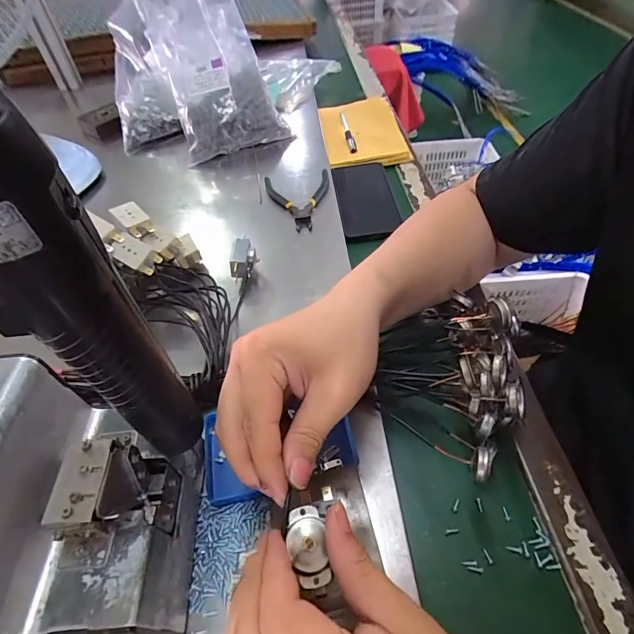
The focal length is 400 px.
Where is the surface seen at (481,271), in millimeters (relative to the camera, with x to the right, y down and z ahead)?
(163, -45, 397)

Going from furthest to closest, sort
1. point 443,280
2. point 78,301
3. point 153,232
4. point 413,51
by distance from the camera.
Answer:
point 413,51 > point 153,232 > point 443,280 > point 78,301

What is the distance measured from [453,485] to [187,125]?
616 mm

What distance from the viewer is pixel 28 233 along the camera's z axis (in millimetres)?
114

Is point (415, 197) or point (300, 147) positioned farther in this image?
point (300, 147)

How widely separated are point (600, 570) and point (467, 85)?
273.9cm

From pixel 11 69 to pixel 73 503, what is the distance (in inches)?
40.86

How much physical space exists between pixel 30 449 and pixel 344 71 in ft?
2.912

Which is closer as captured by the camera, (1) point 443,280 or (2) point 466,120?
(1) point 443,280

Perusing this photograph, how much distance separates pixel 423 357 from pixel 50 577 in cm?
29.3

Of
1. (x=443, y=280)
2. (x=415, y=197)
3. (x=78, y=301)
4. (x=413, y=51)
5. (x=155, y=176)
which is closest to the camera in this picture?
(x=78, y=301)

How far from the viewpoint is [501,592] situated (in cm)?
26.6

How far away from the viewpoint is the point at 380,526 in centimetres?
27.9

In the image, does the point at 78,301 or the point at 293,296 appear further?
the point at 293,296

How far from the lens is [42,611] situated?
0.651ft

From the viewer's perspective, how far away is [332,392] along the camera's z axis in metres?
0.228

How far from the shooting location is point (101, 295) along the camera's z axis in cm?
14.4

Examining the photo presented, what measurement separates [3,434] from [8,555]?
2.29 inches

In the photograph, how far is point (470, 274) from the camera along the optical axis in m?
0.379

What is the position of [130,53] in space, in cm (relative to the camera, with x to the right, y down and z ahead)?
(-32.2, -45.5, 69.5)

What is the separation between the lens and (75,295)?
0.459 feet

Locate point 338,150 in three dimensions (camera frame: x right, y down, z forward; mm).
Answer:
(37, -283, 686)

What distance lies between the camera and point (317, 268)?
494 millimetres
